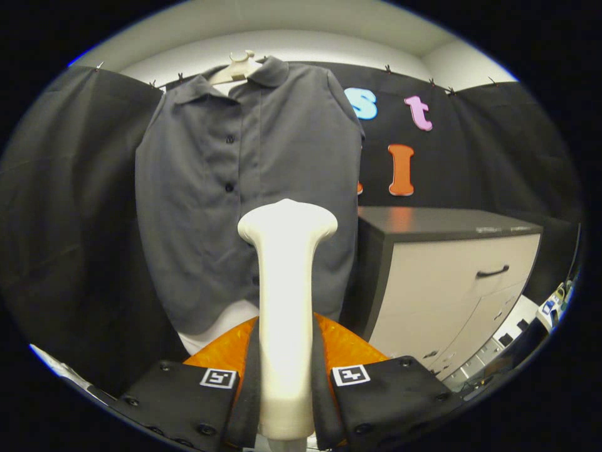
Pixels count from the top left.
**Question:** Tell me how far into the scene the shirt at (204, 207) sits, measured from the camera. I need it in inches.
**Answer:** about 12.8 in

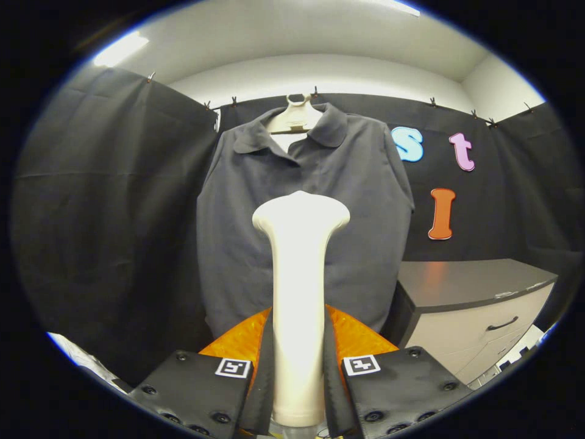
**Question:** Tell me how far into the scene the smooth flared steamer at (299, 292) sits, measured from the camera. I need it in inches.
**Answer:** about 4.6 in

